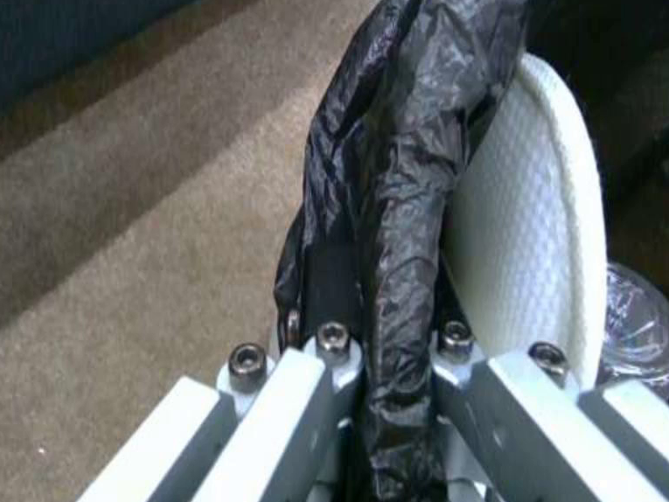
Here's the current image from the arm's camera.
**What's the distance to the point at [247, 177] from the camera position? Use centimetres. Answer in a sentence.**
The point at [247, 177] is at a depth of 49.5 cm.

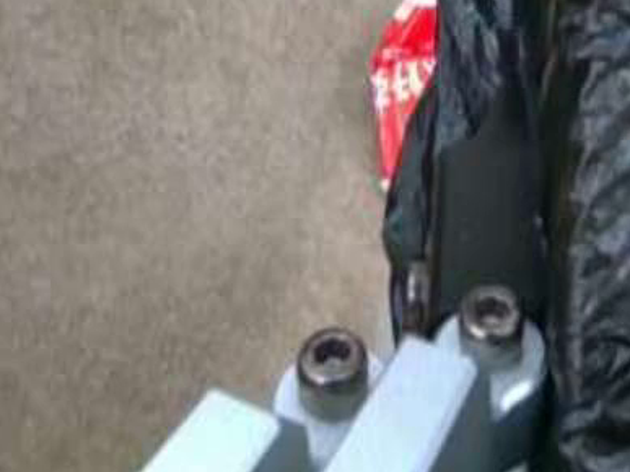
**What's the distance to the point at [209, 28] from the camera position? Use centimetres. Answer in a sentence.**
The point at [209, 28] is at a depth of 52.9 cm.

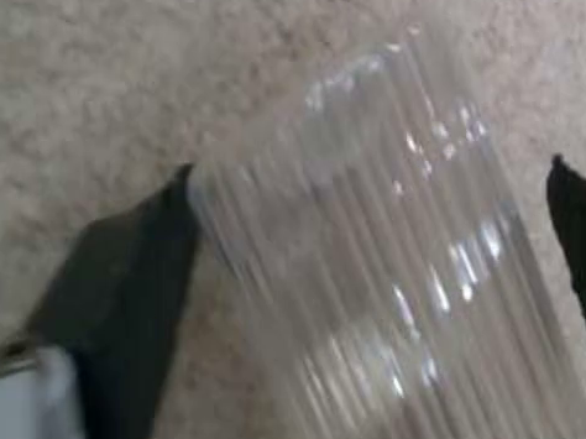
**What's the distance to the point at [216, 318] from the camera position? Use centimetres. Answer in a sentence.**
The point at [216, 318] is at a depth of 12.5 cm.

